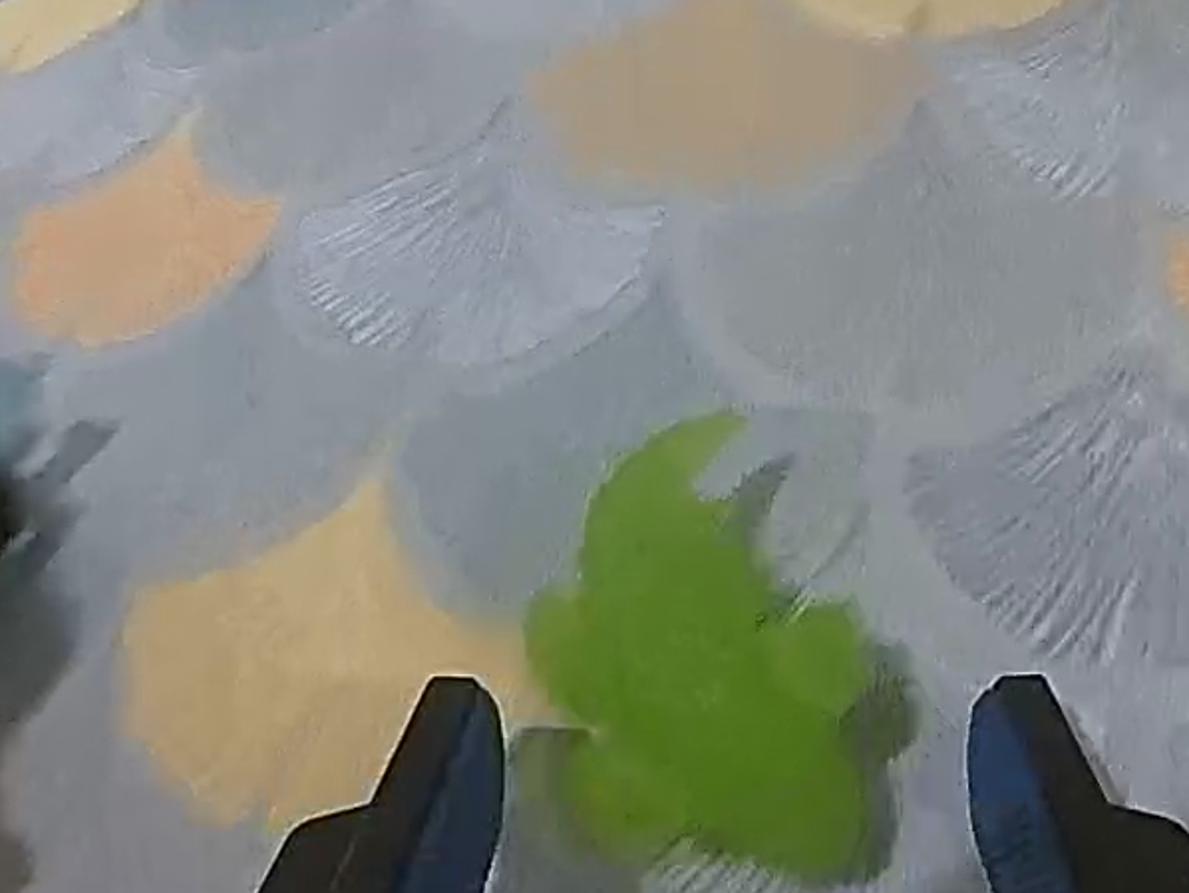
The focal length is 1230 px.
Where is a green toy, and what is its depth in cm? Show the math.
Location: (692, 661)
Endpoints: (562, 768), (847, 606)
Size in pixels = sqrt((847 - 562)^2 + (768 - 606)^2) = 328 px
Physical size: about 3.6 cm
Distance = focal length * physical size / size in pixels = 1230 * 3.6 / 328 = 13.5 cm
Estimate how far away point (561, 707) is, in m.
0.132
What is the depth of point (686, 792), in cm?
12.4
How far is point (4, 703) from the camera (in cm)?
14.3
